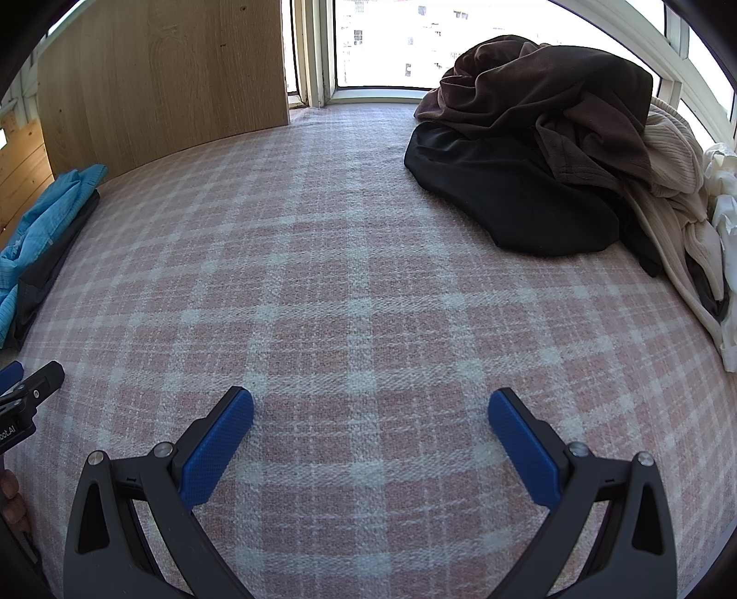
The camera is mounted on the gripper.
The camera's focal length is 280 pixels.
From where the picture was taken, the spot at (214, 493) is about 82 millimeters away.
From where the picture was taken, the black garment at (501, 202) is about 171 millimeters away.
From where the picture was taken, the spot at (205, 324) is about 129 millimeters away.
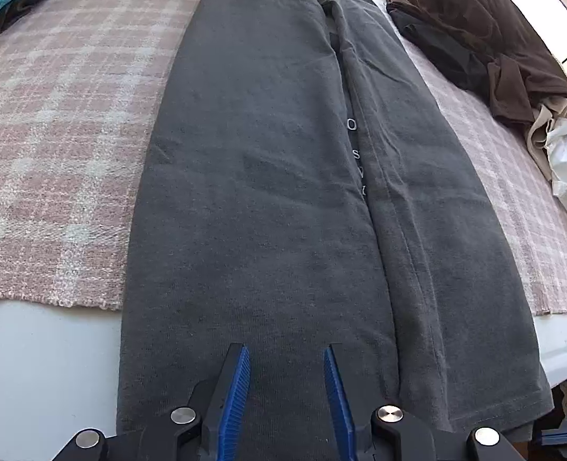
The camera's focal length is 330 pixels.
From where the picture was taken, the long dark grey garment at (271, 184) is about 165 millimeters away.
From where the picture was taken, the spot at (177, 183) is about 147 millimeters away.
From where the picture was taken, the spot at (59, 281) is about 117 millimeters away.
